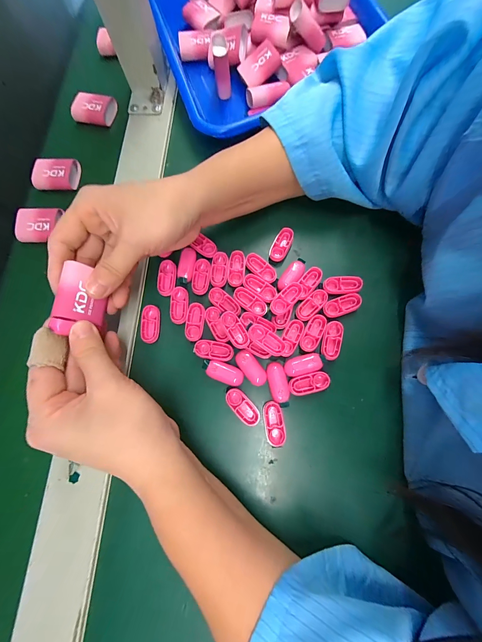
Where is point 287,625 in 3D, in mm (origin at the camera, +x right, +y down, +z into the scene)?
(24, 158, 137)

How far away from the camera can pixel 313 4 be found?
0.290 meters

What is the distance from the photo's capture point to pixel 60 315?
7.08 inches

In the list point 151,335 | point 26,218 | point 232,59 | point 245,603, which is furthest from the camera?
point 232,59

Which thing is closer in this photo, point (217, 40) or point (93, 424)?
point (93, 424)

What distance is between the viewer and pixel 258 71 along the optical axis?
0.948 ft

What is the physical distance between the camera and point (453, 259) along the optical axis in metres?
0.188

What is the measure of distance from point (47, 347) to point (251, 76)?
33.9 centimetres

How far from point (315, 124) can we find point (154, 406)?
0.239 m

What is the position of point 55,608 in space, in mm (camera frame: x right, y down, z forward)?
(-281, 438, 404)

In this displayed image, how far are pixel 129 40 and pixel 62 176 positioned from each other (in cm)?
15.1

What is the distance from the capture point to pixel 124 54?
278mm

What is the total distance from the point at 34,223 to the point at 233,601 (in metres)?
0.344

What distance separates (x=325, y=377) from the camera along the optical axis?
0.743 ft

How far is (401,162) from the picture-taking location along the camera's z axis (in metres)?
0.208

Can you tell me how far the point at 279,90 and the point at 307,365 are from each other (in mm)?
285

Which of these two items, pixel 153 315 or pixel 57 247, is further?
pixel 153 315

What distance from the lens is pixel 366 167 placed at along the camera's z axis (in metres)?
0.221

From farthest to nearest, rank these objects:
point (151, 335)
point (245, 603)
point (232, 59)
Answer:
1. point (232, 59)
2. point (151, 335)
3. point (245, 603)

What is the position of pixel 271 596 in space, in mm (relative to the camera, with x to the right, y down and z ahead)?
(17, 152, 147)

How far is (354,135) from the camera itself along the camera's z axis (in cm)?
21.7

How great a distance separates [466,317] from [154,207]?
0.760 ft

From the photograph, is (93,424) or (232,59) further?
(232,59)
